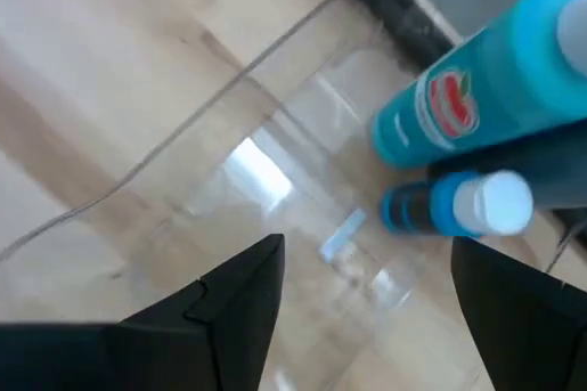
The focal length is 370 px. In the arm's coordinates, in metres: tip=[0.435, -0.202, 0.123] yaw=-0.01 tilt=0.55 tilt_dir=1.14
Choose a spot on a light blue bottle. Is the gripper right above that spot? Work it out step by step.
Light blue bottle: pixel (530, 78)
Spot straight below the gripper: (299, 243)
Error right in the picture ≈ 0.053 m
Error up in the picture ≈ 0.056 m
Picture right, in the arm's axes = (cos(yaw), sin(yaw)) = (cos(-0.01), sin(-0.01)) = (1.000, -0.010)
Picture up, in the arm's axes = (-sin(yaw), cos(yaw)) = (0.010, 1.000)
Move = error right × picture right + error up × picture up = 0.053 × (1.000, -0.010) + 0.056 × (0.010, 1.000) = (0.054, 0.055) m
Target = tip + move = (0.435, -0.202) + (0.054, 0.055) = (0.489, -0.147) m
Length of the move = √(0.054² + 0.055²) = 0.077 m
Lined up (within 0.02 m)? 0.077 ≥ 0.02, so no
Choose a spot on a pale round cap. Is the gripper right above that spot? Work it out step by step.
Pale round cap: pixel (491, 202)
Spot straight below the gripper: (299, 243)
Error right in the picture ≈ 0.063 m
Error up in the picture ≈ 0.018 m
Picture right, in the arm's axes = (cos(yaw), sin(yaw)) = (cos(-0.01), sin(-0.01)) = (1.000, -0.010)
Picture up, in the arm's axes = (-sin(yaw), cos(yaw)) = (0.010, 1.000)
Move = error right × picture right + error up × picture up = 0.063 × (1.000, -0.010) + 0.018 × (0.010, 1.000) = (0.063, 0.017) m
Target = tip + move = (0.435, -0.202) + (0.063, 0.017) = (0.498, -0.185) m
Length of the move = √(0.063² + 0.017²) = 0.065 m
Lined up (within 0.02 m)? 0.065 ≥ 0.02, so no
